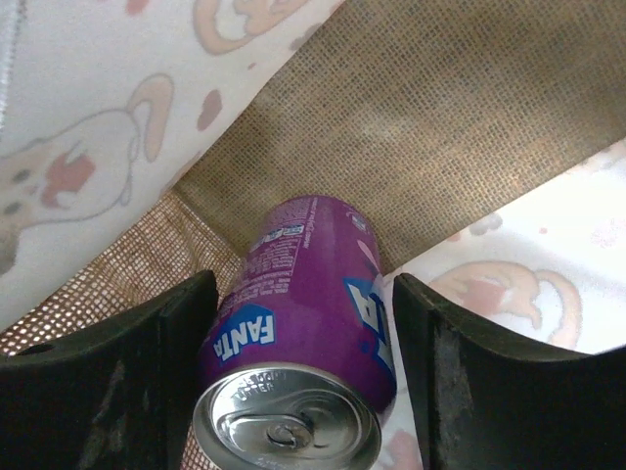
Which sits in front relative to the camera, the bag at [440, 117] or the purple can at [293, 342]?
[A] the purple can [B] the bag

[A]

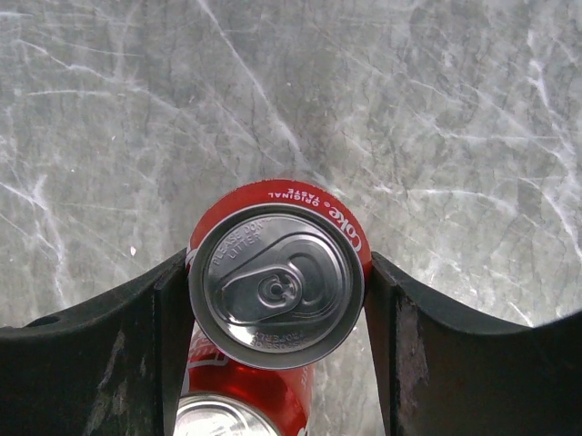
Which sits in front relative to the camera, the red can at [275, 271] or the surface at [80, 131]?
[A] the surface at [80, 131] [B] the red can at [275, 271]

[B]

